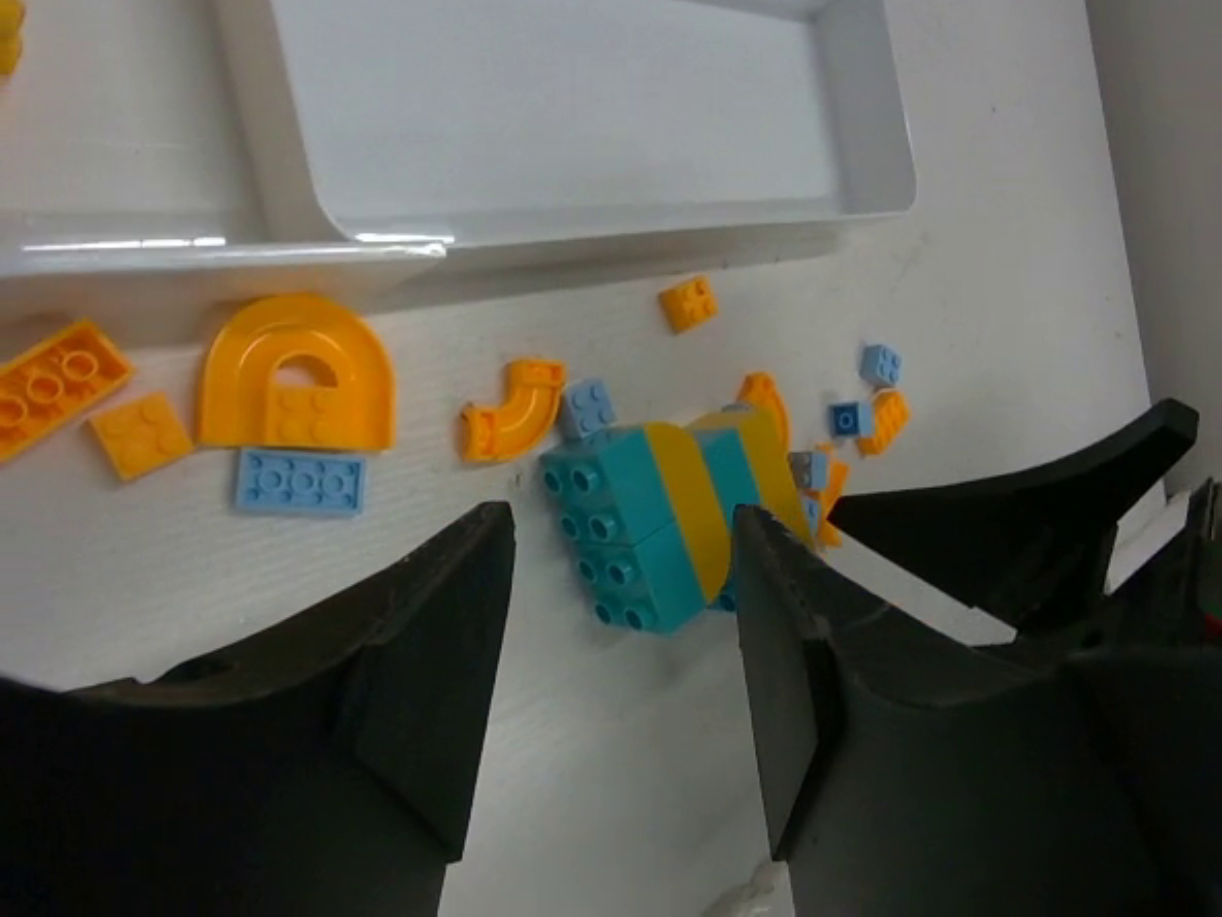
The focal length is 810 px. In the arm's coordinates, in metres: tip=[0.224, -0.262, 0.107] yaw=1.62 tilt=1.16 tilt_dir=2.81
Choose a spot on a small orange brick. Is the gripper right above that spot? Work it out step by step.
Small orange brick: at (139, 432)
Going straight down, the gripper lands at: (408, 528)
Error right in the image ≈ -0.068 m
Error up in the image ≈ 0.021 m
Image right, in the arm's axes = (cos(yaw), sin(yaw)) = (cos(1.62), sin(1.62)) = (-0.049, 0.999)
Image up, in the arm's axes = (-sin(yaw), cos(yaw)) = (-0.999, -0.049)
Move = error right · image right + error up · image up = -0.068 · (-0.049, 0.999) + 0.021 · (-0.999, -0.049) = (-0.018, -0.069) m
Goal = tip + move = (0.224, -0.262) + (-0.018, -0.069) = (0.206, -0.331) m
Length of the move = √((-0.018)² + (-0.069)²) = 0.071 m
Lined up (within 0.02 m)? 0.071 ≥ 0.02, so no
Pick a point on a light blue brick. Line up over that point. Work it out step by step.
Light blue brick: at (323, 484)
Going straight down, the gripper lands at: (408, 528)
Error right in the image ≈ -0.025 m
Error up in the image ≈ 0.011 m
Image right, in the arm's axes = (cos(yaw), sin(yaw)) = (cos(1.62), sin(1.62)) = (-0.049, 0.999)
Image up, in the arm's axes = (-sin(yaw), cos(yaw)) = (-0.999, -0.049)
Move = error right · image right + error up · image up = -0.025 · (-0.049, 0.999) + 0.011 · (-0.999, -0.049) = (-0.010, -0.026) m
Goal = tip + move = (0.224, -0.262) + (-0.010, -0.026) = (0.214, -0.288) m
Length of the move = √((-0.010)² + (-0.026)²) = 0.028 m
Lined up before moving (within 0.02 m)? 0.028 ≥ 0.02, so no
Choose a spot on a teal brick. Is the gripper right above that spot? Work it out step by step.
Teal brick: at (645, 587)
Going straight down, the gripper lands at: (408, 528)
Error right in the image ≈ 0.065 m
Error up in the image ≈ -0.018 m
Image right, in the arm's axes = (cos(yaw), sin(yaw)) = (cos(1.62), sin(1.62)) = (-0.049, 0.999)
Image up, in the arm's axes = (-sin(yaw), cos(yaw)) = (-0.999, -0.049)
Move = error right · image right + error up · image up = 0.065 · (-0.049, 0.999) + (-0.018) · (-0.999, -0.049) = (0.015, 0.066) m
Goal = tip + move = (0.224, -0.262) + (0.015, 0.066) = (0.239, -0.196) m
Length of the move = √(0.015² + 0.066²) = 0.068 m
Lined up (within 0.02 m)? 0.068 ≥ 0.02, so no
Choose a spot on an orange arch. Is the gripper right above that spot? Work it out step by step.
Orange arch: at (244, 405)
Going straight down, the gripper lands at: (408, 528)
Error right in the image ≈ -0.046 m
Error up in the image ≈ 0.030 m
Image right, in the arm's axes = (cos(yaw), sin(yaw)) = (cos(1.62), sin(1.62)) = (-0.049, 0.999)
Image up, in the arm's axes = (-sin(yaw), cos(yaw)) = (-0.999, -0.049)
Move = error right · image right + error up · image up = -0.046 · (-0.049, 0.999) + 0.030 · (-0.999, -0.049) = (-0.028, -0.047) m
Goal = tip + move = (0.224, -0.262) + (-0.028, -0.047) = (0.196, -0.309) m
Length of the move = √((-0.028)² + (-0.047)²) = 0.055 m
Lined up (within 0.02 m)? 0.055 ≥ 0.02, so no
